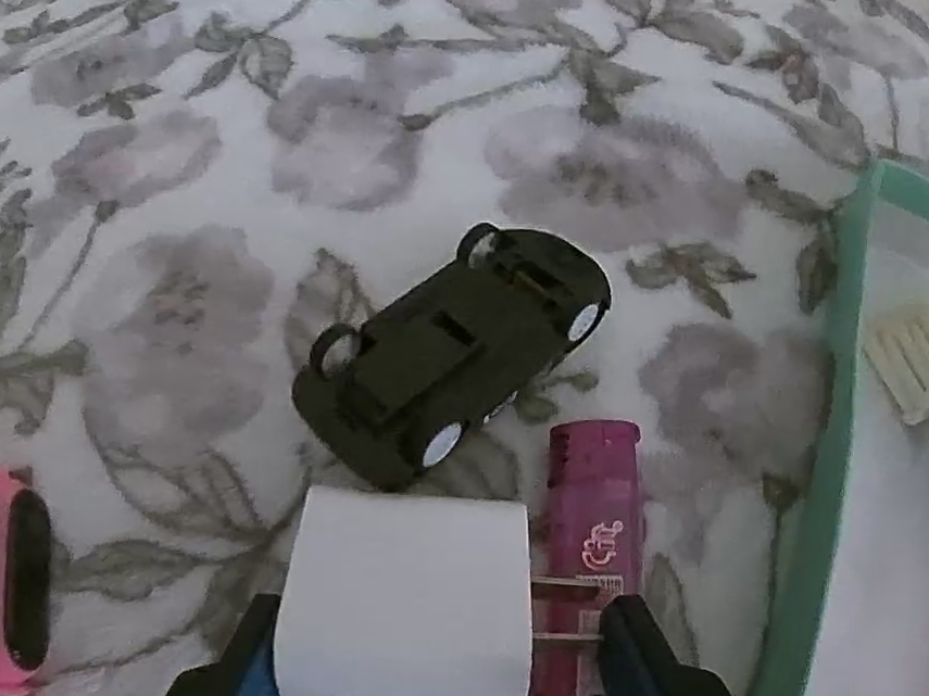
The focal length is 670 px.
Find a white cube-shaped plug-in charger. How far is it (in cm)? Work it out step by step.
Position in the image: (406, 595)
Edges: (282, 599), (530, 619)
Apparent size = sqrt((530 - 282)^2 + (619 - 599)^2) = 249 px
Actual size ≈ 4.1 cm
Depth = focal length * actual size / apparent size = 670 * 4.1 / 249 = 11.0 cm
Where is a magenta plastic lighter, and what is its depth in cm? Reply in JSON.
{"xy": [593, 463], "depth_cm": 14.2}
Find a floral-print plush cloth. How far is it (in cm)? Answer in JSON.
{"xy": [62, 193], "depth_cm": 19.8}
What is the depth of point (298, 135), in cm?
19.7
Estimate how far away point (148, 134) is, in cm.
20.5
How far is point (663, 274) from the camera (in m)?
0.170
